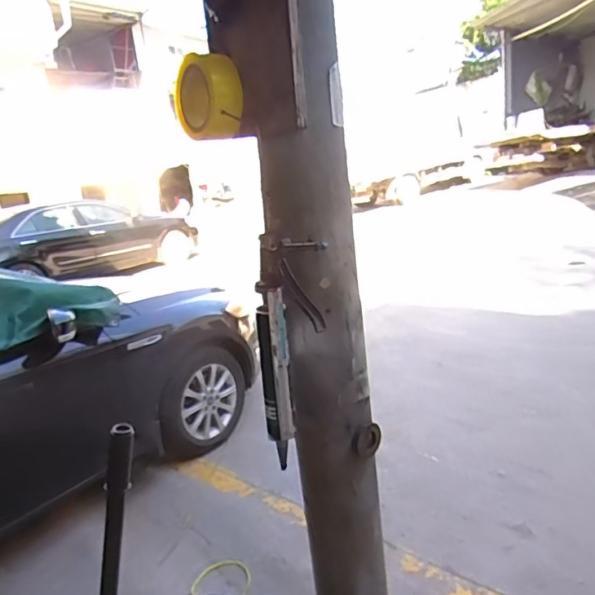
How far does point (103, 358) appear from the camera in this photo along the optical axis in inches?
93.16

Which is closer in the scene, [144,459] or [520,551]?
[520,551]

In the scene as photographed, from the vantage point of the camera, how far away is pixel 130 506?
2.39 meters

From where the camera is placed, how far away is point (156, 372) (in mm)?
2582

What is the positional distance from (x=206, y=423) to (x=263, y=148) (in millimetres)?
2340

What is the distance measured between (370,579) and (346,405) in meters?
0.33

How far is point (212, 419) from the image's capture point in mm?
2835

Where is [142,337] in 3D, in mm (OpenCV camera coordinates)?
(-772, 201, 2495)

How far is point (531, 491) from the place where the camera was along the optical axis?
7.231 feet

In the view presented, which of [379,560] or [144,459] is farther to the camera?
[144,459]

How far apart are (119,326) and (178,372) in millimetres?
486

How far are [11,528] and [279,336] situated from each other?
1.93m

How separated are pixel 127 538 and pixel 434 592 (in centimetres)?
130.1

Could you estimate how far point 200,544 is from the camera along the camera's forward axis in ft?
6.95

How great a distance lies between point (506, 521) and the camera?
2066 mm

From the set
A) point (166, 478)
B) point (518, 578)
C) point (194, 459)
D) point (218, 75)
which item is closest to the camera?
point (218, 75)

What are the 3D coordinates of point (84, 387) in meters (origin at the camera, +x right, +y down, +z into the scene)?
(-0.991, 0.419, 2.333)

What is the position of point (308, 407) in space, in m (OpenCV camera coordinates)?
(0.018, 0.186, 0.843)

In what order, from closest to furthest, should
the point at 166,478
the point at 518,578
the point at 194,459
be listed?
the point at 518,578 < the point at 166,478 < the point at 194,459

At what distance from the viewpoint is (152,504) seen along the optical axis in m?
2.39

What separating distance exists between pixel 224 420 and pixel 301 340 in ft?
7.30

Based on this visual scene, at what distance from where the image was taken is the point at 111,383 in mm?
2395
